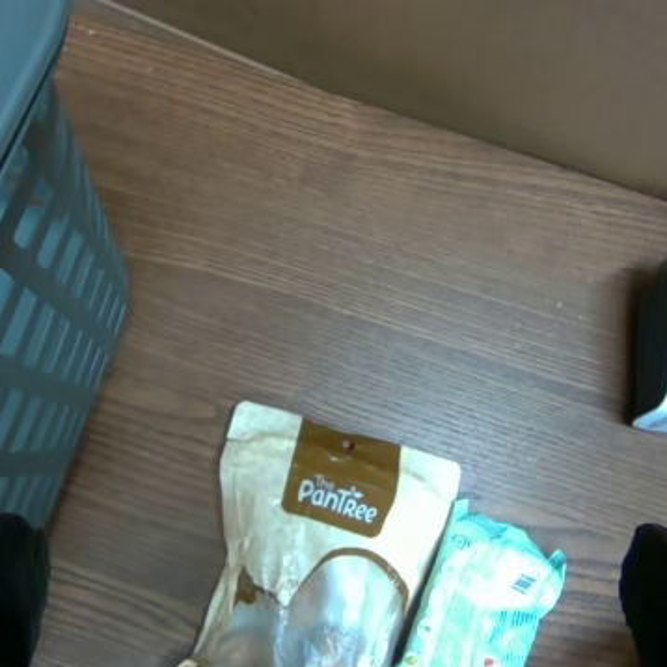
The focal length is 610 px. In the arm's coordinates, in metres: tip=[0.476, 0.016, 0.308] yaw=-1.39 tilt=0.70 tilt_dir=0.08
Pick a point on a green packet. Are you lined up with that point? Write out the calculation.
Green packet: pixel (496, 584)
Spot straight below the gripper: (287, 503)
Gap right in the image ≈ 0.131 m
Gap up in the image ≈ -0.048 m
Image right, in the arm's axes = (cos(yaw), sin(yaw)) = (cos(-1.39), sin(-1.39)) = (0.180, -0.984)
Image up, in the arm's axes = (-sin(yaw), cos(yaw)) = (0.984, 0.180)
Move = gap right × image right + gap up × image up = 0.131 × (0.180, -0.984) + (-0.048) × (0.984, 0.180) = (-0.024, -0.138) m
Target = tip + move = (0.476, 0.016) + (-0.024, -0.138) = (0.452, -0.122) m
Distance to move = √((-0.024)² + (-0.138)²) = 0.140 m
Lined up (within 0.02 m)? 0.140 ≥ 0.02, so no
